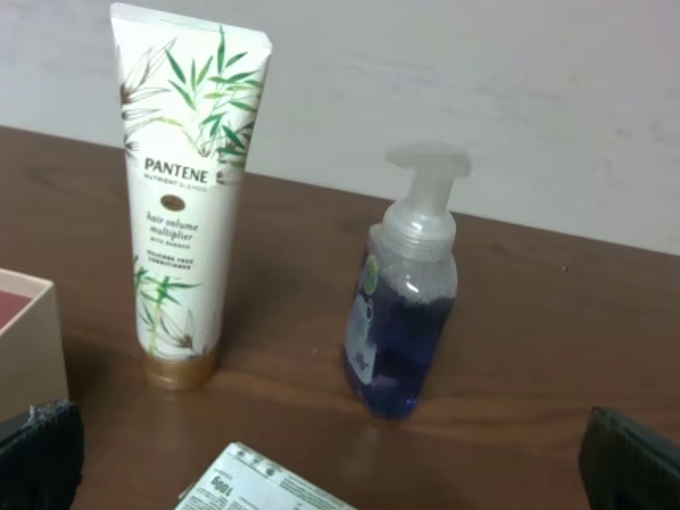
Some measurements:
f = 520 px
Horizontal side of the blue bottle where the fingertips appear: left
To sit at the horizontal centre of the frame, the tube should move right.
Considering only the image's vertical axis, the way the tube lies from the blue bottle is up.
